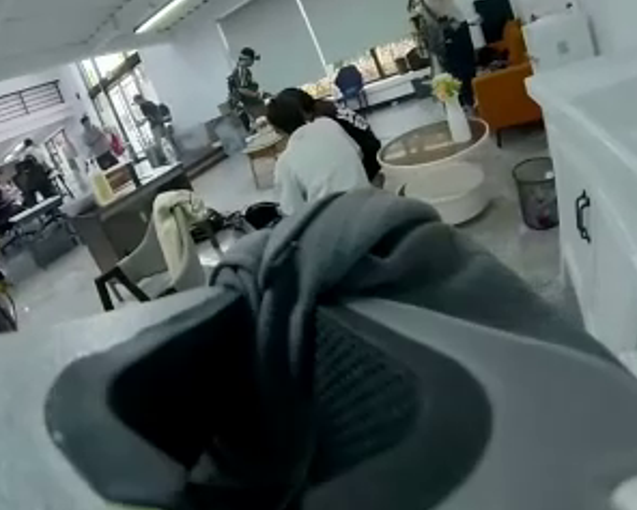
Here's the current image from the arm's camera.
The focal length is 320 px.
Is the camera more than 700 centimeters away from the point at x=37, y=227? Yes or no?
no
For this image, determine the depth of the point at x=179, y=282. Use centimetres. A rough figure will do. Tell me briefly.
About 99 centimeters from the camera.
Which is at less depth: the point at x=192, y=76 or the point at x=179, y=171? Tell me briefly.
The point at x=179, y=171.
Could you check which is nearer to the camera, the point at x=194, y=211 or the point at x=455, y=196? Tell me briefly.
It looks like the point at x=194, y=211 is nearer.
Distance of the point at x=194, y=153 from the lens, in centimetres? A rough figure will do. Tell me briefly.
Depth: 541 centimeters.
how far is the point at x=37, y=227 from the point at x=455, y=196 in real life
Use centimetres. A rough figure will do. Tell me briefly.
My estimate is 535 centimeters.
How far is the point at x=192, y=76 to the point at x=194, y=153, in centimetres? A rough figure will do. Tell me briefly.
~143 centimeters
